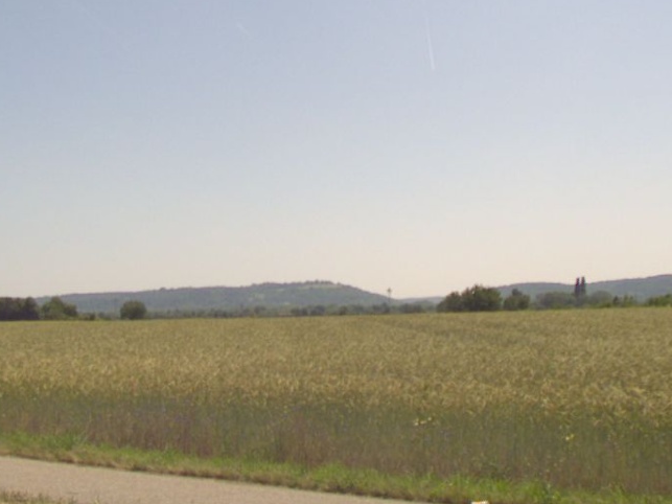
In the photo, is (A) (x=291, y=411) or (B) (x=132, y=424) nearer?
(A) (x=291, y=411)

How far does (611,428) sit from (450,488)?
187 cm

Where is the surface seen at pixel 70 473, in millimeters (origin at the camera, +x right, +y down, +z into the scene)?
(-3342, 2709, 12707)

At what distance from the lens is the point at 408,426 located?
13044 millimetres

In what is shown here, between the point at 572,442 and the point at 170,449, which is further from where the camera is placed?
the point at 170,449

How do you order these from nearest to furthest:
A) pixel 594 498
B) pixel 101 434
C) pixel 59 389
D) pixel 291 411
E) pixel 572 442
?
pixel 594 498 → pixel 572 442 → pixel 291 411 → pixel 101 434 → pixel 59 389

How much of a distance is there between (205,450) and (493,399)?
4.13 metres

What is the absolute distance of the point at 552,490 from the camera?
1090 cm

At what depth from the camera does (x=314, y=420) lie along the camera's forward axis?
1403 cm

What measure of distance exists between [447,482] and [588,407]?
183cm

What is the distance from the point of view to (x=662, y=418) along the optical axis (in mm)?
11920

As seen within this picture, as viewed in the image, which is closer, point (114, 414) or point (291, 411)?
point (291, 411)

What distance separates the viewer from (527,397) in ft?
44.8

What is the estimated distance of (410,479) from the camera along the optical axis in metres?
12.4

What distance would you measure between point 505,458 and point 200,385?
516 cm

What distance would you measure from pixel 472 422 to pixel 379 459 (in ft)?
4.17

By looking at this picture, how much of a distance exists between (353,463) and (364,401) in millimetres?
1057

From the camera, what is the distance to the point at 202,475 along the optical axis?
40.6ft

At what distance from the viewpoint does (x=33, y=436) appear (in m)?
16.3

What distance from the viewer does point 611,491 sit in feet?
37.3

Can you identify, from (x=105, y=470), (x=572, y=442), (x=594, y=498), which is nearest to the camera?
(x=594, y=498)

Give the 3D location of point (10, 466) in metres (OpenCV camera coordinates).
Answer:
(-4.32, 2.78, 13.34)

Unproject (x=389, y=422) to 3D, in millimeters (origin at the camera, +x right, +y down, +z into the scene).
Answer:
(668, 2162, 13574)
